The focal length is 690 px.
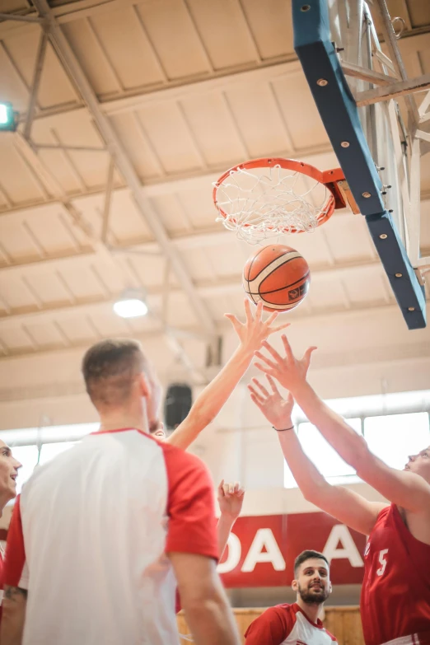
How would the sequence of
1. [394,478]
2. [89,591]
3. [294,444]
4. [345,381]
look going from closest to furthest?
[89,591], [394,478], [294,444], [345,381]

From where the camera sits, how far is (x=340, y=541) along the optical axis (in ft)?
34.9

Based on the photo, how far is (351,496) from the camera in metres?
4.00

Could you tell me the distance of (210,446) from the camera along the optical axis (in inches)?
502

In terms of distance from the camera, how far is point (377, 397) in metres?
12.1

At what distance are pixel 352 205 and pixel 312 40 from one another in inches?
55.9

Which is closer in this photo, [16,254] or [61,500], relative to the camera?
[61,500]

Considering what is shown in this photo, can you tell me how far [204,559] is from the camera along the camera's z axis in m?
2.07

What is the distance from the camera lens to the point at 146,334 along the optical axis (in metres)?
14.3

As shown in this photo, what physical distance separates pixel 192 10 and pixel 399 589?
7793 millimetres

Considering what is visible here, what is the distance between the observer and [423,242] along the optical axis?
1134cm

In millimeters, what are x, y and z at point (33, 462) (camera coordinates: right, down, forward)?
(-3618, 2789, 13750)

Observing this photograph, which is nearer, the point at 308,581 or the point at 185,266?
the point at 308,581

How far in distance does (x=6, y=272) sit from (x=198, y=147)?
4733 millimetres

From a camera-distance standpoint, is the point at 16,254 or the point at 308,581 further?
the point at 16,254

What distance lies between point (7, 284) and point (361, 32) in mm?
10242

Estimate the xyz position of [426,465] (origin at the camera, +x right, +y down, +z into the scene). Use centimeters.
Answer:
(117, 79, 381)

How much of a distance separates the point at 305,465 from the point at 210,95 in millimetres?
7098

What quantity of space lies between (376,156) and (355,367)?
836 cm

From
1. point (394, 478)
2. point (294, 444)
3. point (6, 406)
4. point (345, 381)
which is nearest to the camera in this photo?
point (394, 478)

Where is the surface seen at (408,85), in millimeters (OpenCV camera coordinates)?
(1152, -1415, 4117)

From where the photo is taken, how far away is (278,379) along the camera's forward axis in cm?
360

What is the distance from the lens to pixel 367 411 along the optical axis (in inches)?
477
